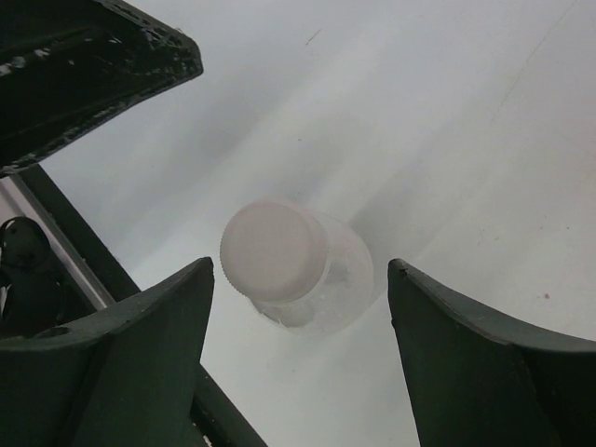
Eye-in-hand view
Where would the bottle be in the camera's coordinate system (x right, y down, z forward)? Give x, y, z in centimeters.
(-0.2, 1.0, 10.9)

